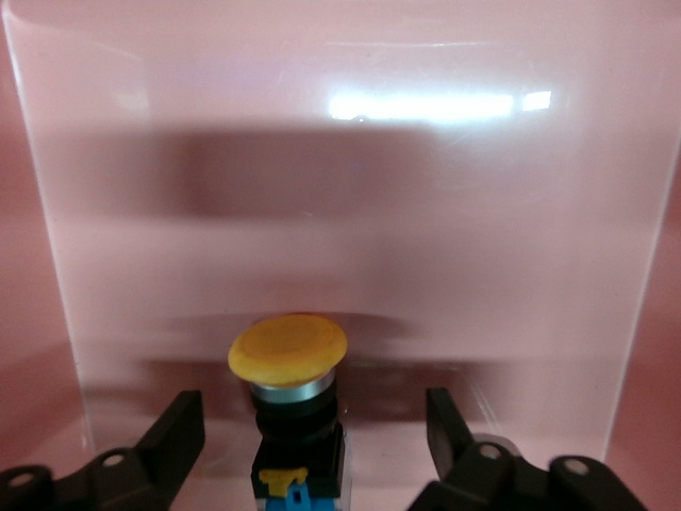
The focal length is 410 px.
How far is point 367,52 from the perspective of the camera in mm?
130

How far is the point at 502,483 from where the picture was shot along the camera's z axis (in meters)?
0.097

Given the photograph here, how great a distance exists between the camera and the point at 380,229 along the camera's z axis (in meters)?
0.146

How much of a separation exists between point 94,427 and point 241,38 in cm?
17.0

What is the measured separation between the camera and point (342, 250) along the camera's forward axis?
0.149 m

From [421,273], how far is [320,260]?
37 millimetres

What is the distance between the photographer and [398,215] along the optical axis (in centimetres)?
14.4

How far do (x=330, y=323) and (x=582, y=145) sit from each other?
0.345 ft

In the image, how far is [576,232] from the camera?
5.61 inches

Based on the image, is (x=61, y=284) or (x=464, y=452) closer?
(x=464, y=452)

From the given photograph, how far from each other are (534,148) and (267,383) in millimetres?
116

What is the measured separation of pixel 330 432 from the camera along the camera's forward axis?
147 millimetres

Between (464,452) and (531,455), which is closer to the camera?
(464,452)

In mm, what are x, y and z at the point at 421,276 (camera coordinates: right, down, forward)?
(29, 7, 150)

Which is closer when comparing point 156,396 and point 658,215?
point 658,215

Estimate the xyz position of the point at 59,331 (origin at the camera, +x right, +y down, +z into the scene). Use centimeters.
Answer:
(-11.2, 2.9, 16.1)

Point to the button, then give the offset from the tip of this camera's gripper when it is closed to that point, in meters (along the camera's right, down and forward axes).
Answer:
(289, 367), offset (-0.006, -0.024, -0.032)

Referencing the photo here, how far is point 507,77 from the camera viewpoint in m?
0.129
